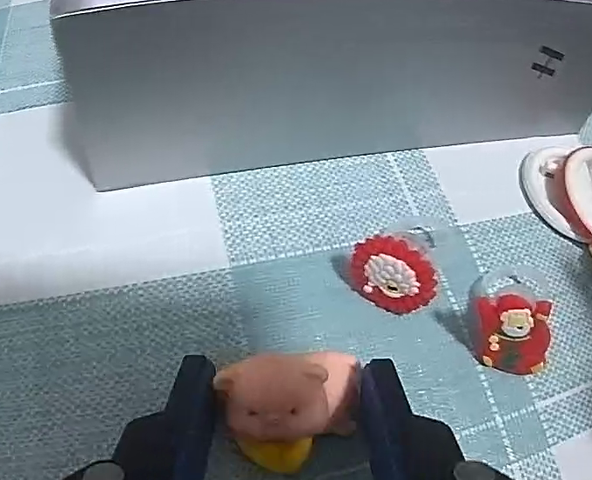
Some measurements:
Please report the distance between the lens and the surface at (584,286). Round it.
15 centimetres.
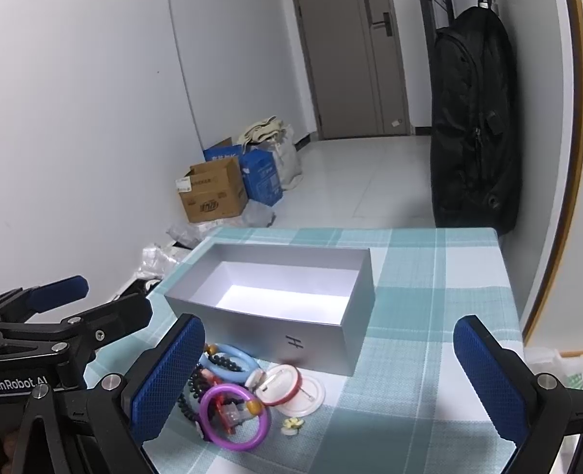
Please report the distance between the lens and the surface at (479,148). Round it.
39 centimetres.
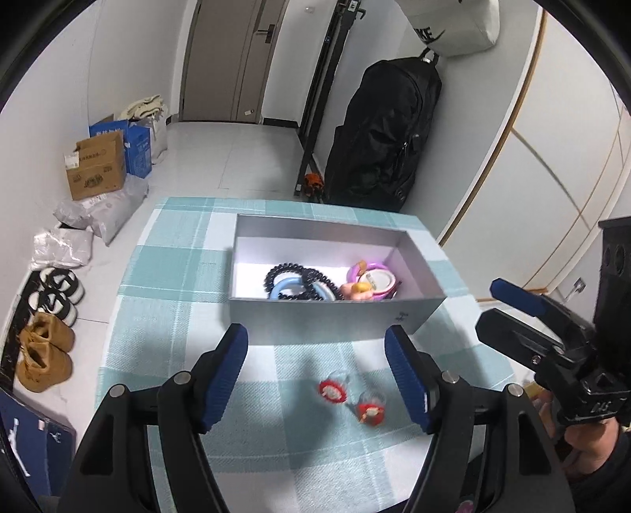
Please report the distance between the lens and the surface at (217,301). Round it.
21 centimetres.
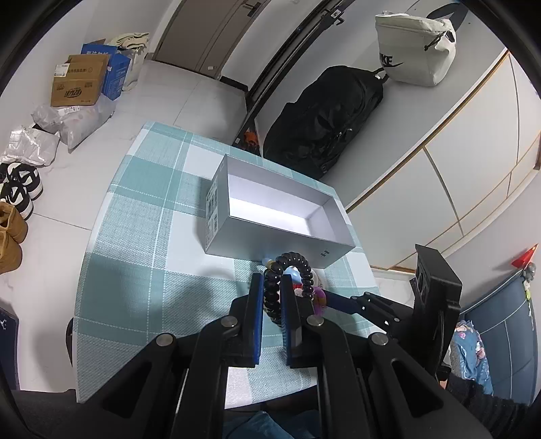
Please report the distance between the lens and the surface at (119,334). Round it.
12 centimetres.
